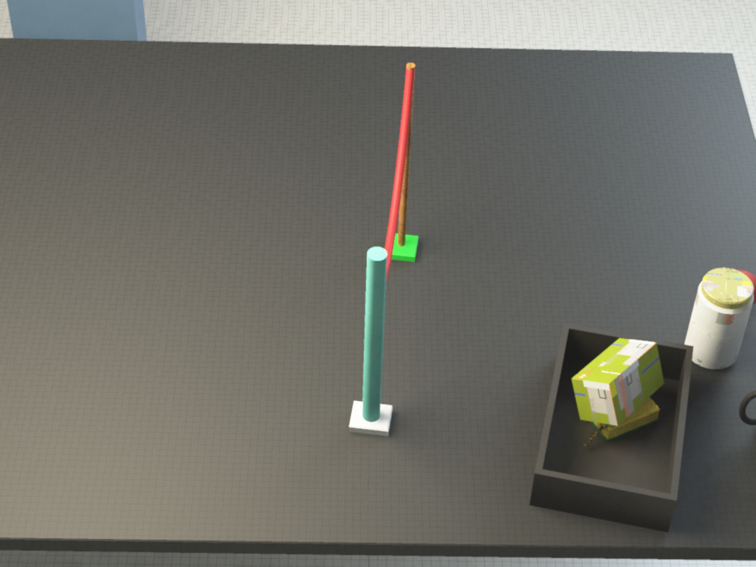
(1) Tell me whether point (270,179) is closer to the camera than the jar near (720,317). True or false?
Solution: False.
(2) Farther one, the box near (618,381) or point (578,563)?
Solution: Point (578,563).
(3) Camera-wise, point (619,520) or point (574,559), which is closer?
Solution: Point (619,520).
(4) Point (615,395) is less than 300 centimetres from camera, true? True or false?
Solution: True.
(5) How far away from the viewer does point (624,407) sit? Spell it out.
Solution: Two hundred twenty-six centimetres.
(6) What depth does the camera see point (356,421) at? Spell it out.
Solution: Two hundred thirty-one centimetres.
